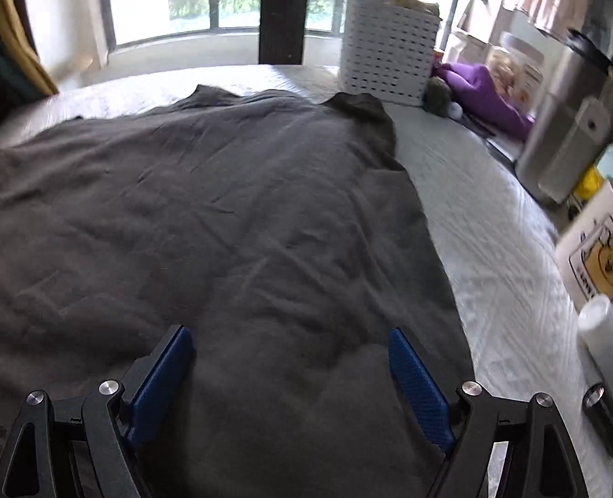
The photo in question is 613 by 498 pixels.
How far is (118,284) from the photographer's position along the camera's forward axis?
0.391ft

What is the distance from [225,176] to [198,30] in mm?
1824

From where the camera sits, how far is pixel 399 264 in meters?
0.142

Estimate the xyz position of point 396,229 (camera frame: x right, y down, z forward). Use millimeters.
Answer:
(50, -11, 154)

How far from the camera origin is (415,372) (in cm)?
8.7

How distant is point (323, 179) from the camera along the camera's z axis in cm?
15.8

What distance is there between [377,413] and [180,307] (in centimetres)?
9.6

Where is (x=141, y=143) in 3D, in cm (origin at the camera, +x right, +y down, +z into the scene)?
(-12.1, -7.9, 17.4)

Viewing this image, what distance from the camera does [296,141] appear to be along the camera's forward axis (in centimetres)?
18.1

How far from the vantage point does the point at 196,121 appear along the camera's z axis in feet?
0.614

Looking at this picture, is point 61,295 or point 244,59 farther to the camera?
point 244,59

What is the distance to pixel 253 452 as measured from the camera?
7.8cm

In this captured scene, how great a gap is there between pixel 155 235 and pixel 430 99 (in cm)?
30.1

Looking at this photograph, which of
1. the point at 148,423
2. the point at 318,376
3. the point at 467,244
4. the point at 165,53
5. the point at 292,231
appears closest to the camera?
the point at 148,423

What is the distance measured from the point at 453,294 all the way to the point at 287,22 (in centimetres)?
40.4

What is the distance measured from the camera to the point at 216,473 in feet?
0.228

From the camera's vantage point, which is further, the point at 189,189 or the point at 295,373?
the point at 189,189

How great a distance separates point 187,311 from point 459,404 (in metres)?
0.113

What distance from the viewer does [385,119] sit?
0.209 meters

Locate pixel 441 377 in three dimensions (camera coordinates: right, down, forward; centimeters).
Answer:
(4.4, 4.1, 7.7)

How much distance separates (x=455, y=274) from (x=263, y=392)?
0.122m

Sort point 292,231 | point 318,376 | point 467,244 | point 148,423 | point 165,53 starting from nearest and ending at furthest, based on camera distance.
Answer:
point 148,423 → point 318,376 → point 292,231 → point 467,244 → point 165,53

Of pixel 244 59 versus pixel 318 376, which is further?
pixel 244 59
